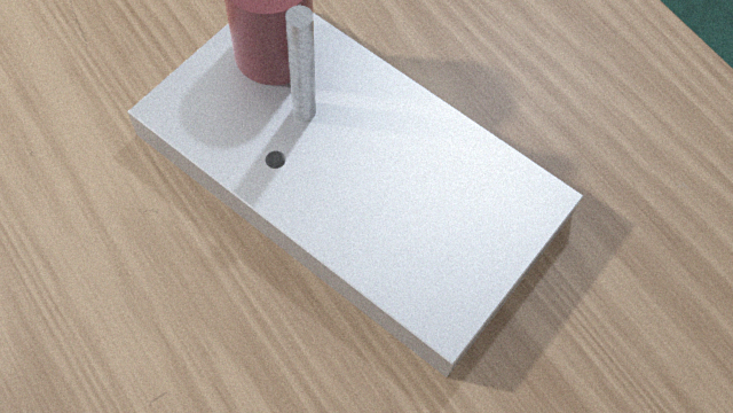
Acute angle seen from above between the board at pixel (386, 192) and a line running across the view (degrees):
39 deg
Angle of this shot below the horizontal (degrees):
64 deg
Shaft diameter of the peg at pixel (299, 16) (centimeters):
0.9 cm
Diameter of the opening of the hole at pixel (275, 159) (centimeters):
0.7 cm
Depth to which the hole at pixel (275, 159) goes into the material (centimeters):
0.9 cm
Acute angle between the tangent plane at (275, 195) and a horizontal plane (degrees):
0 deg
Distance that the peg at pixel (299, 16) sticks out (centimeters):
5.4 cm
